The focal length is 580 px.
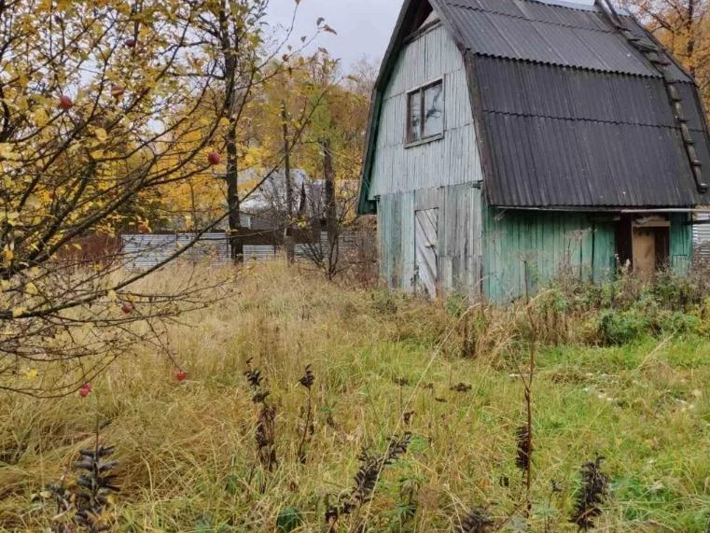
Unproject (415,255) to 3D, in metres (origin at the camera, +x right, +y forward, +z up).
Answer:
(1.24, 11.75, 0.23)

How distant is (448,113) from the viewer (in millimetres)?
10610

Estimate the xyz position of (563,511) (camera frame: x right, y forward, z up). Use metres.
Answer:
(1.00, 2.77, -1.17)

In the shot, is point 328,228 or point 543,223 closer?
point 543,223

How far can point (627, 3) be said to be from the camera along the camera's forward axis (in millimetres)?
21323

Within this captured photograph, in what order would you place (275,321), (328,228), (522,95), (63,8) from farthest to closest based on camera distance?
(328,228) → (522,95) → (275,321) → (63,8)

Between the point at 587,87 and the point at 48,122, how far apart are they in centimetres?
1007

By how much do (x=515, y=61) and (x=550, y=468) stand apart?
333 inches

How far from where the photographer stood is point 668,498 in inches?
129

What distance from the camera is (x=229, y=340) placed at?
5426 mm

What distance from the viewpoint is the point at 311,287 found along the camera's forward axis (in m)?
10.1

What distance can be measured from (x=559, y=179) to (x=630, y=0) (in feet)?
52.4

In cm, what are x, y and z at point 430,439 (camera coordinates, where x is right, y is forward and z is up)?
(43, 334, -99)

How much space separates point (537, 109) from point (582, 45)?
7.79 ft

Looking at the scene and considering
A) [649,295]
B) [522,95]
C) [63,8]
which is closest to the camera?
[63,8]

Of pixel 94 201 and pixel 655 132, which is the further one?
pixel 655 132

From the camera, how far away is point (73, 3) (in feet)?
7.80

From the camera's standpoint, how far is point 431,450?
10.7 feet

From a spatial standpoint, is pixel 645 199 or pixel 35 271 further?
pixel 645 199

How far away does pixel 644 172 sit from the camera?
33.6 feet

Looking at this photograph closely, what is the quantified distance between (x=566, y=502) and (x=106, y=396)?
303 centimetres

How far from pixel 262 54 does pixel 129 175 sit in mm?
874

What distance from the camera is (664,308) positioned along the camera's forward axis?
7.98 m
